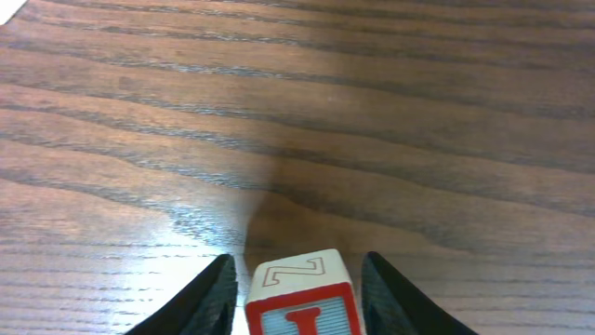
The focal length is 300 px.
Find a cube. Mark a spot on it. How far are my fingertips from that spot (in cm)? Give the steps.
Where the fingertips would meet: pixel (294, 277), depth ≈ 9.5 cm
Cube: pixel (300, 303), depth ≈ 7.5 cm
Ahead = object depth − fingertip depth = 7.5 − 9.5 = -2.0 cm
Right of the fingertips ≈ 0.2 cm
Down from the fingertips ≈ -0.1 cm
Distance = √(ahead² + right² + down²) = √((-2.0)² + 0.2² + (-0.1)²) = 2.0 cm
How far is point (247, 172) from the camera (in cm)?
11.0
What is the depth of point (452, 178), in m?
0.109
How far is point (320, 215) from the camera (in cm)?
11.0
